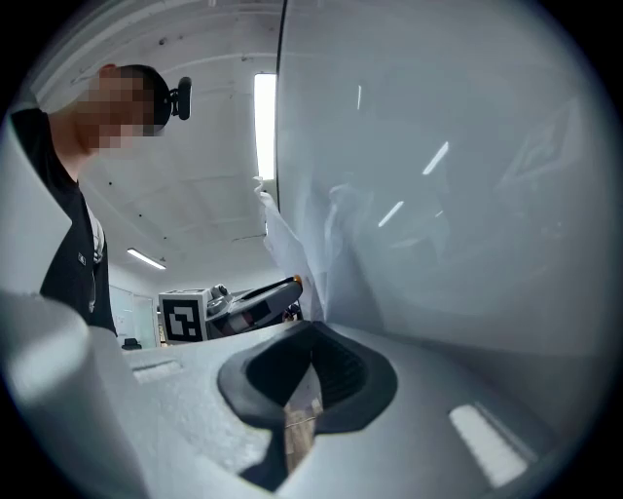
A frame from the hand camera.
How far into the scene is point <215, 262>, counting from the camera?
4.21 metres
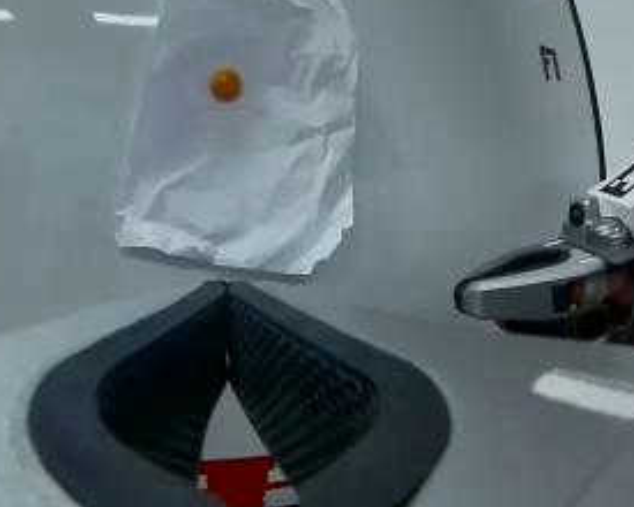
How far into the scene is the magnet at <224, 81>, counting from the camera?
0.29 metres
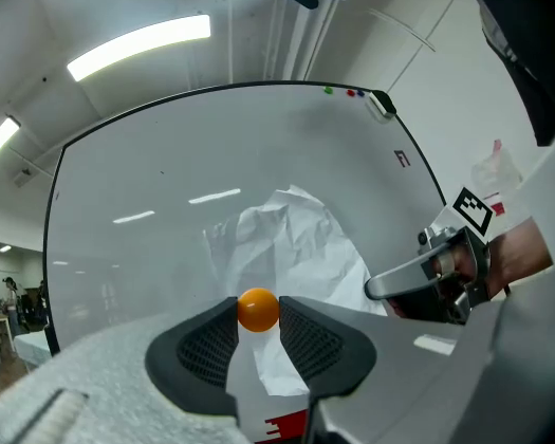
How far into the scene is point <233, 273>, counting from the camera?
0.24 metres
